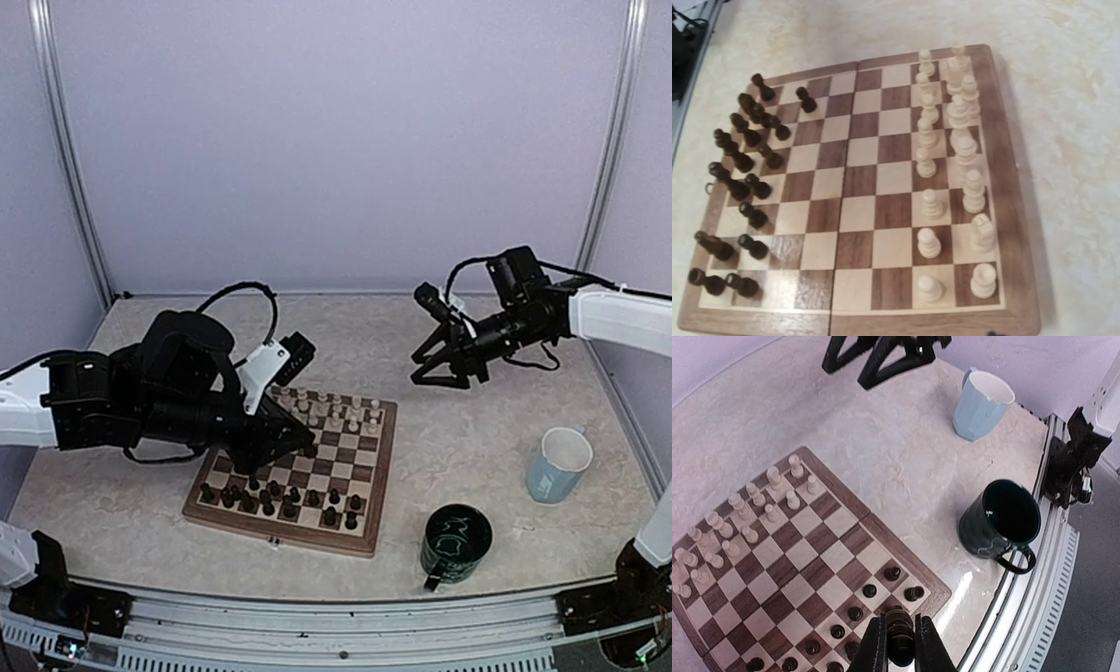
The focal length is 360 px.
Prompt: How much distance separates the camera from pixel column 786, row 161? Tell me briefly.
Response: 0.332 m.

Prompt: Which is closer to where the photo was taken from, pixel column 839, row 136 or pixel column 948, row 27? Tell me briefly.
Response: Pixel column 839, row 136 sits closer.

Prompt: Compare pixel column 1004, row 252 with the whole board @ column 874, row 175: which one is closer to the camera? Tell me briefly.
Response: That would be pixel column 1004, row 252.

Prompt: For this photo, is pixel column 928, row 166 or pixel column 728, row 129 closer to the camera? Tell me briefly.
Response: Pixel column 928, row 166 is closer.

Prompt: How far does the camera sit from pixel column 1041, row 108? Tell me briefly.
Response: Somewhere near 0.334 m.

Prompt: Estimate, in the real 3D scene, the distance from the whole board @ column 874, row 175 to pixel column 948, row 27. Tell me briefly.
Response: Straight line: 0.243 m.

